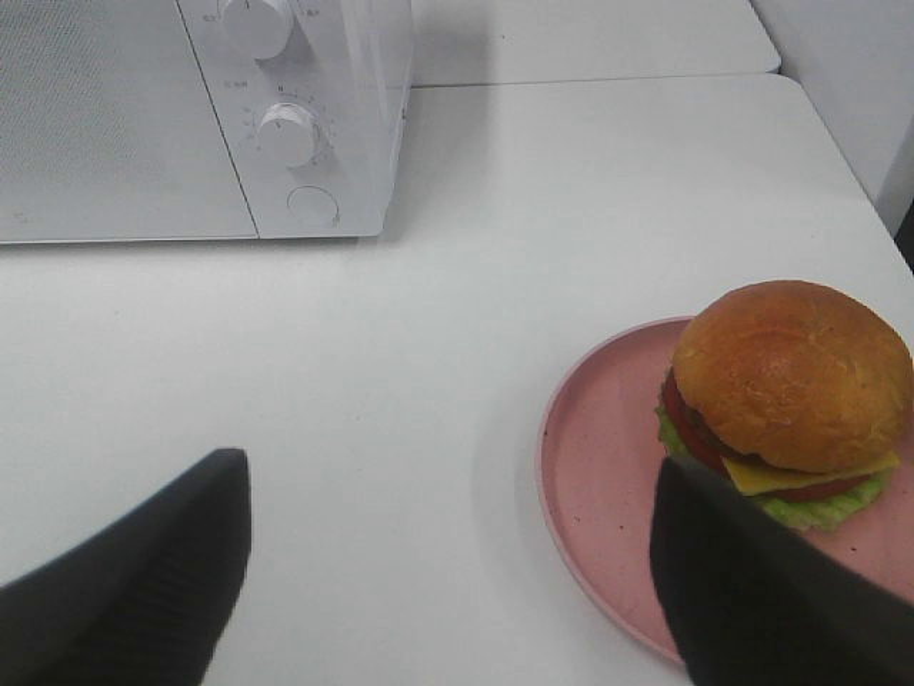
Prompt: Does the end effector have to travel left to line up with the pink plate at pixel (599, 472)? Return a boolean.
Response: False

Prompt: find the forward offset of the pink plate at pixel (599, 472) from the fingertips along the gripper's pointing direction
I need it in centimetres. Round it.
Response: The pink plate at pixel (599, 472) is 23 centimetres ahead.

